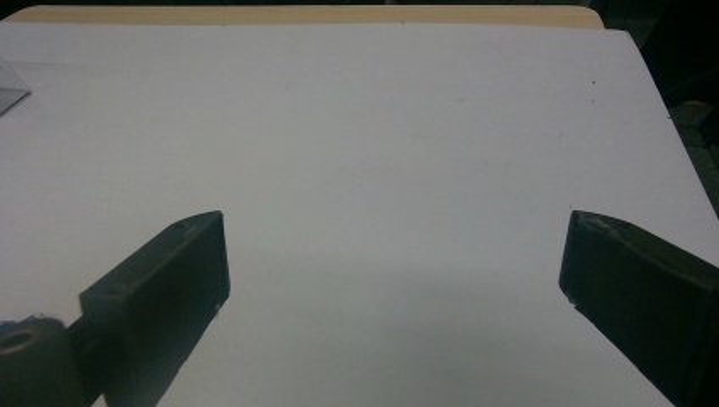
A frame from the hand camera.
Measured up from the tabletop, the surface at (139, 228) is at 0.0 centimetres.
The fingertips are 8.4 centimetres off the tabletop.
